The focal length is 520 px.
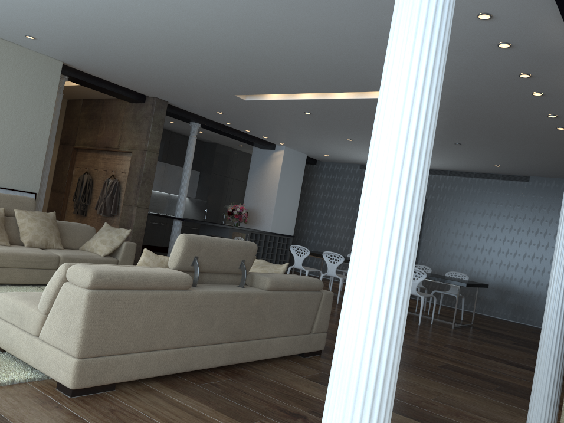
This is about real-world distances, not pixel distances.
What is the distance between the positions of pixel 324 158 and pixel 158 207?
4.43m

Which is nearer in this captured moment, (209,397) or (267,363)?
(209,397)

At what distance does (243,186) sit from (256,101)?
6.61 meters

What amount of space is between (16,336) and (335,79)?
4.62m

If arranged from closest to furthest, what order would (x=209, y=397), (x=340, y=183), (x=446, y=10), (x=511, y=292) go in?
(x=446, y=10) → (x=209, y=397) → (x=511, y=292) → (x=340, y=183)

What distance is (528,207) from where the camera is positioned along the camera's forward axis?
1068 cm

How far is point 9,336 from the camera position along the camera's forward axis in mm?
3252

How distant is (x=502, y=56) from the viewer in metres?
4.82

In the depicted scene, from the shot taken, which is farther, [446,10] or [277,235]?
[277,235]

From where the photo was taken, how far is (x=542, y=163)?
925 cm

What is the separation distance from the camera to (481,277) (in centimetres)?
1108

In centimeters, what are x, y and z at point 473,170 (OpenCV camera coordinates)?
(413, -88, 1127)

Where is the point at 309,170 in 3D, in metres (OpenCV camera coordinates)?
(0.74, -1.10, 14.09)

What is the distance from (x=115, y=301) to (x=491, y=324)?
8.27m

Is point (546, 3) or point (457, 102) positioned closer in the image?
point (546, 3)

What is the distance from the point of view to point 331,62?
582cm

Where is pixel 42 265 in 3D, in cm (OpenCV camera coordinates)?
(-259, 58, 568)

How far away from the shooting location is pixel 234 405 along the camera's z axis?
314cm

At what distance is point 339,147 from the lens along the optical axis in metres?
11.3

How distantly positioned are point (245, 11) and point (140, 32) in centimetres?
168

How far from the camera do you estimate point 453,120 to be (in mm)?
7401

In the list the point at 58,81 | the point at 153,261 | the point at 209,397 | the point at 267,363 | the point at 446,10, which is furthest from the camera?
the point at 58,81

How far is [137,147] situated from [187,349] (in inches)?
261
